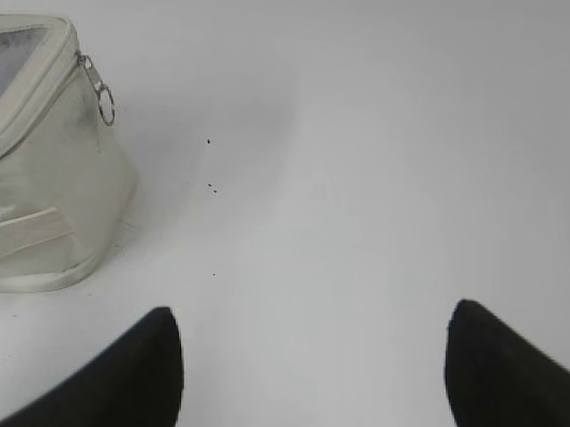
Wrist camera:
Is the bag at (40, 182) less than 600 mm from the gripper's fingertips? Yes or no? Yes
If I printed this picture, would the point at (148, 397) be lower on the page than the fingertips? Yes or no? Yes
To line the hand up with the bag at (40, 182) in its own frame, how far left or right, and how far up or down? Left 165 mm, down 31 mm
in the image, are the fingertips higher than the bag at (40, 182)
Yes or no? No
